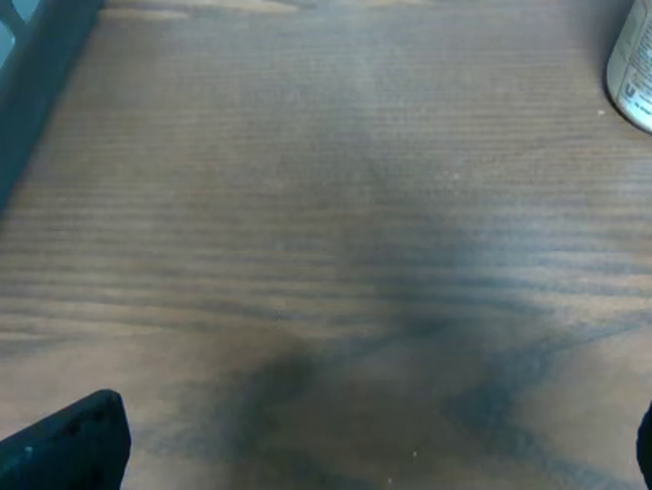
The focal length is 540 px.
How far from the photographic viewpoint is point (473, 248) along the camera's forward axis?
0.22 metres

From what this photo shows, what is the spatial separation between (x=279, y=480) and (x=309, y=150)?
5.48 inches

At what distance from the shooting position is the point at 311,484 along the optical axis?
0.19 m

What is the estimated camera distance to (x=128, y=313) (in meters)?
0.23

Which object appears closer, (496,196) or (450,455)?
(450,455)

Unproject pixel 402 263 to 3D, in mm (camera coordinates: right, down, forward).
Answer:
(32, 7, 220)

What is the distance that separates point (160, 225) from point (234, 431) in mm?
95

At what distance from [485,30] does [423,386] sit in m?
0.19

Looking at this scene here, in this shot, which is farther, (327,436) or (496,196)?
(496,196)

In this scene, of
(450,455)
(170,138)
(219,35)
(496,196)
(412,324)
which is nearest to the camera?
(450,455)

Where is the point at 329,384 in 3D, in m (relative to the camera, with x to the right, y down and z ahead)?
(0.002, 0.051, 0.202)

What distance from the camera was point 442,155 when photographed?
0.789ft

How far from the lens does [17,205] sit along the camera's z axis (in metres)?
0.26

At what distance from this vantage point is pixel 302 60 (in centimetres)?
27.6

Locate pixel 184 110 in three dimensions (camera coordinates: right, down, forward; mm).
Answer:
(-68, -66, 270)

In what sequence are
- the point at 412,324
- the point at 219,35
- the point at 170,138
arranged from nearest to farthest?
the point at 412,324
the point at 170,138
the point at 219,35

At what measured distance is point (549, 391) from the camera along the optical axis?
190mm

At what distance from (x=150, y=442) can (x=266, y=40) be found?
0.656ft

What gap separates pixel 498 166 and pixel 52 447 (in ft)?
0.66

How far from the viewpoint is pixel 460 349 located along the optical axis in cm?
20.1

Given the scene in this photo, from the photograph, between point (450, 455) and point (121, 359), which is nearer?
point (450, 455)

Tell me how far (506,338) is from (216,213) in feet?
0.43

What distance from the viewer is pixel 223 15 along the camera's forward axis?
298 millimetres
